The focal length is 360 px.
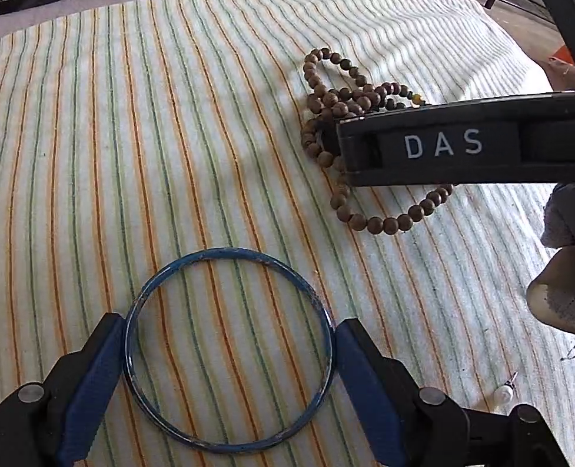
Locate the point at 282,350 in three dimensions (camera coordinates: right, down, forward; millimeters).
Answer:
(-1, 39, 118)

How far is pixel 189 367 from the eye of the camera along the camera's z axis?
0.11m

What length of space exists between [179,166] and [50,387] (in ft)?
0.32

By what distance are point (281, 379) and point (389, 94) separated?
0.15 metres

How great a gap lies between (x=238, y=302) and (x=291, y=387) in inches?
1.35

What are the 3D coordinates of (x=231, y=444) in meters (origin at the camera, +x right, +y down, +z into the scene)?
(-0.015, 0.067, 0.100)

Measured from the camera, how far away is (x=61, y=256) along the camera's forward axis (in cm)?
11.3

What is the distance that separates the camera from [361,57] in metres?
0.20

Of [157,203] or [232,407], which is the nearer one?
[232,407]

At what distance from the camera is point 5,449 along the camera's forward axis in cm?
4.5

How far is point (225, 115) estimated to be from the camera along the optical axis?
156 mm

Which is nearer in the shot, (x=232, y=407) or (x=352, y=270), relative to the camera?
(x=232, y=407)

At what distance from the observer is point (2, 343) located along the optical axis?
0.09 metres

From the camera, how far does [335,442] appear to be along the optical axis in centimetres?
10.9

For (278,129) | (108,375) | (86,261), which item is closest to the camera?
(108,375)

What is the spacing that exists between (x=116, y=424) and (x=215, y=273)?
0.06m

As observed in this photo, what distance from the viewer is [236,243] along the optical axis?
0.429 feet
